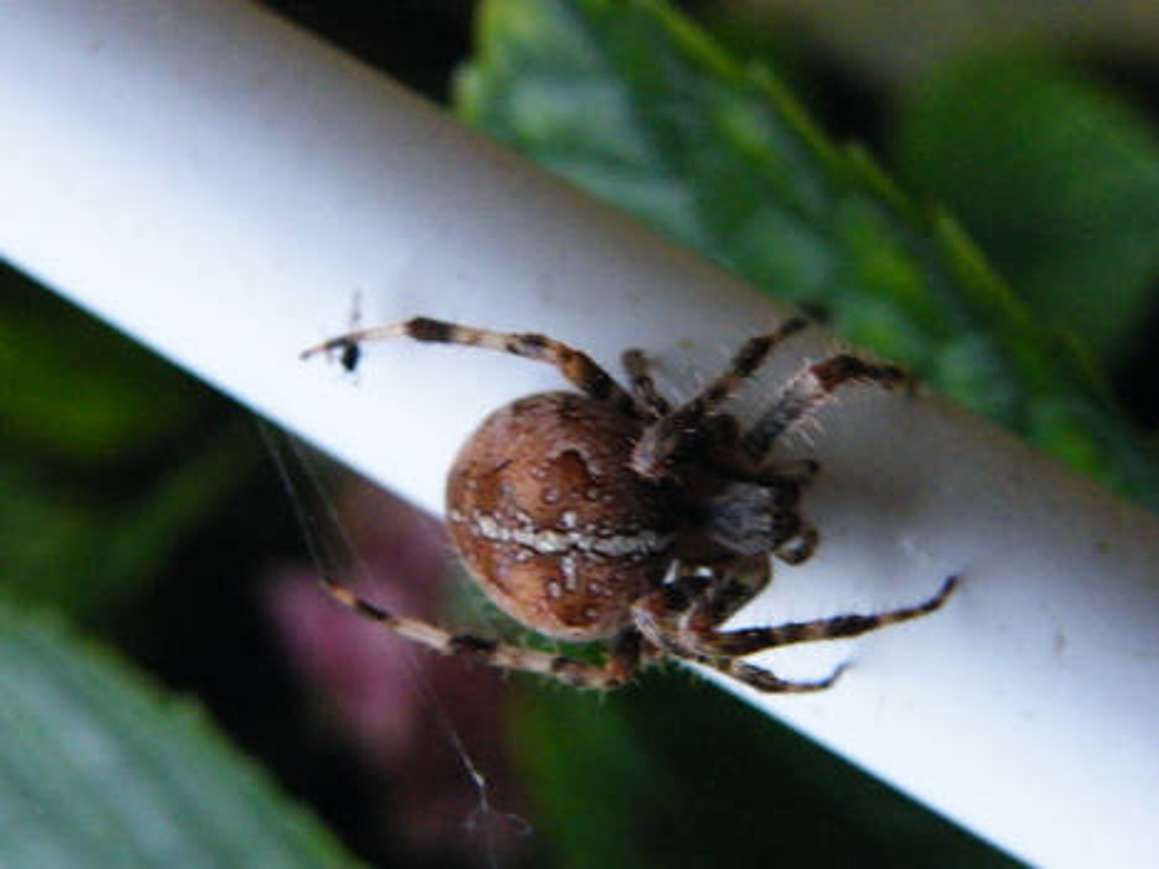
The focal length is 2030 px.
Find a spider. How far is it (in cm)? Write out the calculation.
Pixel: (631, 512)
Endpoints: (304, 353), (954, 577)
Apparent size = sqrt((954 - 304)^2 + (577 - 353)^2) = 688 px
Actual size ≈ 3.3 cm
Distance = focal length * actual size / apparent size = 2030 * 3.3 / 688 = 9.7 cm
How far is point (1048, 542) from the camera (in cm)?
7.8
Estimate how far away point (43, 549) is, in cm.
11.9
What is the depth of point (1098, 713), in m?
0.077
